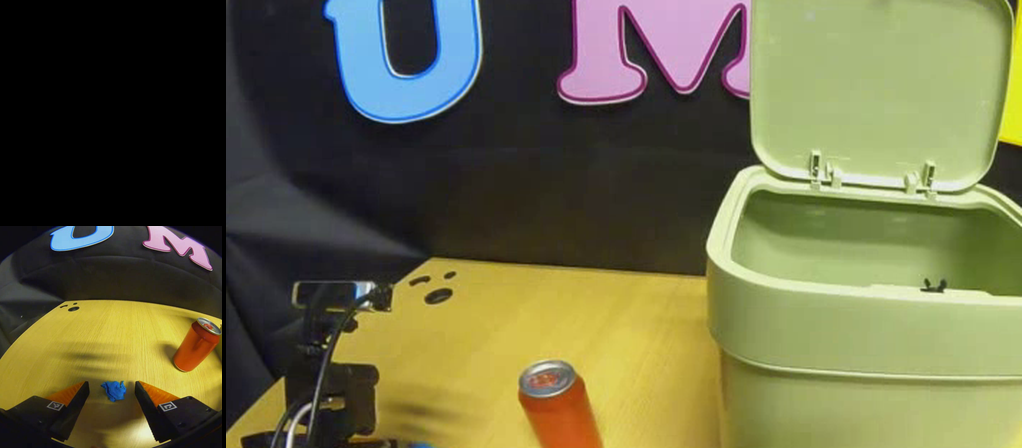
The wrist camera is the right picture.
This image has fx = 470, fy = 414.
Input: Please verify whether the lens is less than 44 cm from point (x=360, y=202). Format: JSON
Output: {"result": false}
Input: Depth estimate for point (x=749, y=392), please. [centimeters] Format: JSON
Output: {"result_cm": 18.7}
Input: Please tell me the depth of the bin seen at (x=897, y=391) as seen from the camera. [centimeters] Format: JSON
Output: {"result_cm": 15.8}
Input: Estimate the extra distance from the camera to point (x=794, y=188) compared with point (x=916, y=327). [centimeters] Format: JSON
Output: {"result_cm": 16.7}
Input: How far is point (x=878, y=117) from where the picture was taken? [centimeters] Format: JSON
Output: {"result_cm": 28.0}
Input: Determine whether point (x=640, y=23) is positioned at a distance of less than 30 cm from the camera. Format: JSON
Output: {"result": false}
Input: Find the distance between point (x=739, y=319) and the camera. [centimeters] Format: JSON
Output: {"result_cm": 17.3}
